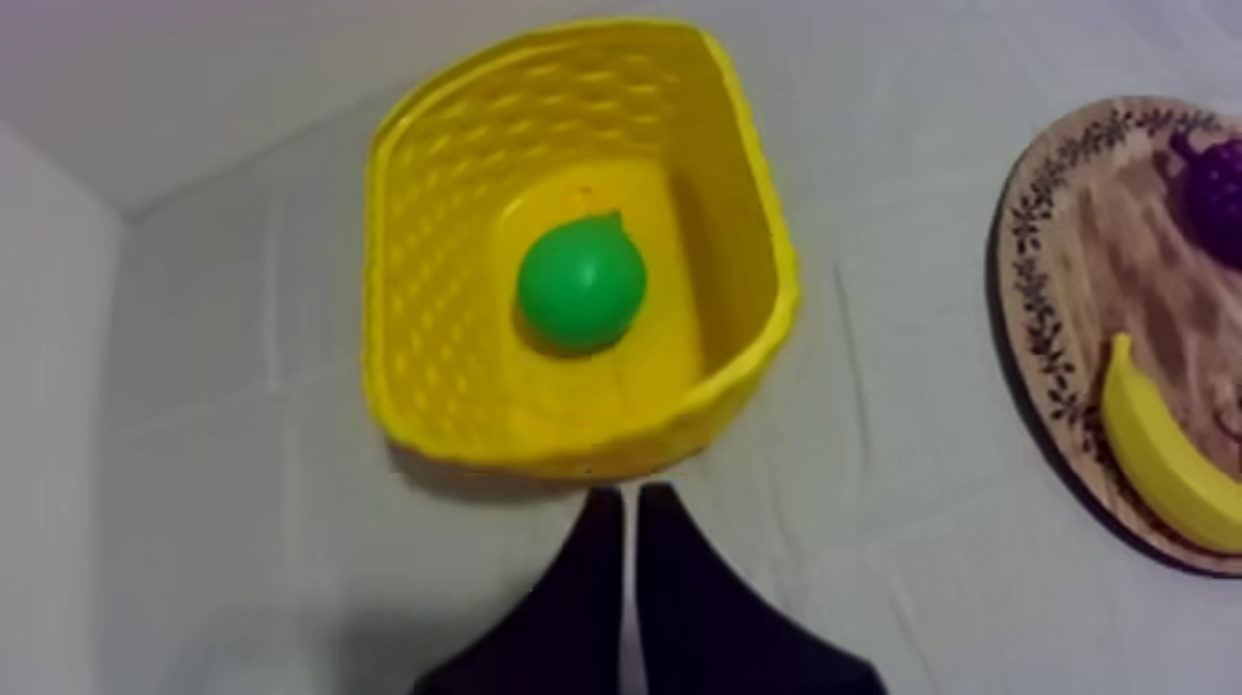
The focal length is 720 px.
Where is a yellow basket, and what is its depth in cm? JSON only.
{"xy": [749, 202], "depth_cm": 31.5}
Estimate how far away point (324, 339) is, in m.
0.46
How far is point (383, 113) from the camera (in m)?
0.53
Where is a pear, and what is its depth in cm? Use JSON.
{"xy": [583, 280], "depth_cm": 38.1}
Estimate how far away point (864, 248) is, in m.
0.41
